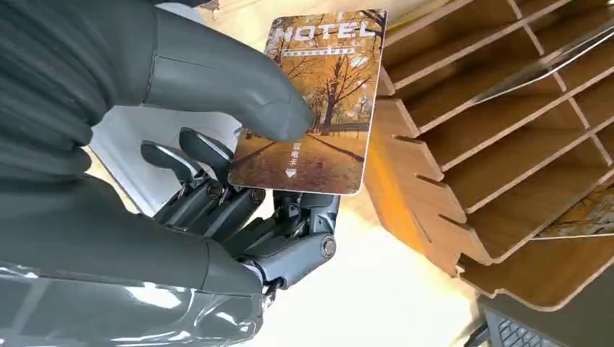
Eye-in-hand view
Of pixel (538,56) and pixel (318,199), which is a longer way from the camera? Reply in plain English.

pixel (538,56)

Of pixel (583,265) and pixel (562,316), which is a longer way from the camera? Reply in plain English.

pixel (562,316)

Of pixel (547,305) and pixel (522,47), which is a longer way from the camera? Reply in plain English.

pixel (522,47)

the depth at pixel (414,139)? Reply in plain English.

The depth is 18 centimeters.

